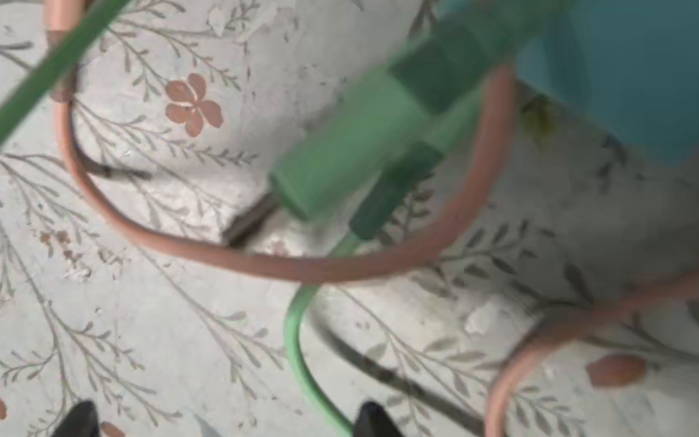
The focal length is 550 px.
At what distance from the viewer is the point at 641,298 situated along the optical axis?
0.12 m

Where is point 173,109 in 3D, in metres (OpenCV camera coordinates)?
(-0.042, -0.024, 0.122)

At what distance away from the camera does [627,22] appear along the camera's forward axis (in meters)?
0.08

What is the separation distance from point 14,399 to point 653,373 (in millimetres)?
172

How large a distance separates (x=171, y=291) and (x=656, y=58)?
0.370 ft

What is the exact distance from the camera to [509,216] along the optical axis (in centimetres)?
12.1

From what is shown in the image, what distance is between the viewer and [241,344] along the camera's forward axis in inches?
5.67

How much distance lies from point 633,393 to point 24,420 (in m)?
0.17

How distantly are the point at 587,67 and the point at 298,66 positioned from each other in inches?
2.14

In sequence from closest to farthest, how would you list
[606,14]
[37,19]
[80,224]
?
[606,14] < [37,19] < [80,224]

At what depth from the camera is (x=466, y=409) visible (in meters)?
0.14

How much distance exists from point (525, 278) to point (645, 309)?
21mm

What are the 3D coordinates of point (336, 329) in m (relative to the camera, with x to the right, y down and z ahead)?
(-0.005, 0.024, 0.138)

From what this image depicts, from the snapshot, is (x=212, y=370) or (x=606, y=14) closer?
(x=606, y=14)

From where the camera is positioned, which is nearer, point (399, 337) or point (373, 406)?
point (373, 406)

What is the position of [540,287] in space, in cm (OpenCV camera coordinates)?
(3.7, 1.2, 12.6)

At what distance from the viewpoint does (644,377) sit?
0.13 meters

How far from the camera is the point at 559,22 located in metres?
0.08

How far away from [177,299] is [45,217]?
4.3 centimetres

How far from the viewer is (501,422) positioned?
0.450 feet

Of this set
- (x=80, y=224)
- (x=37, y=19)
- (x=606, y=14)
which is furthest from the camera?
(x=80, y=224)

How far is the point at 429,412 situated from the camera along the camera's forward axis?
5.59 inches

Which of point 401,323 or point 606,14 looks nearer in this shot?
point 606,14
